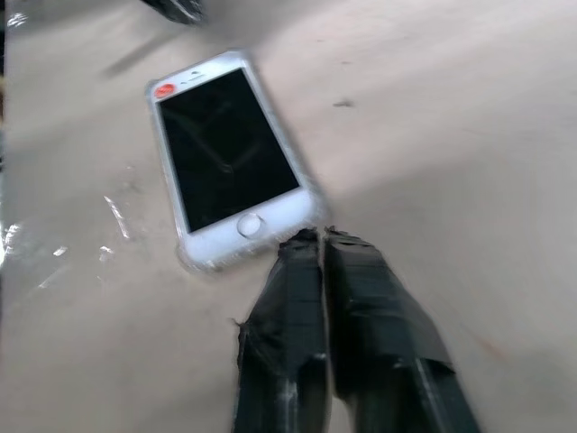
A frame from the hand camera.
<question>The shell at <185, 257> — how wide is it in reality?
(A) 6.0 cm
(B) 1.7 cm
(C) 3.2 cm</question>
<answer>A</answer>
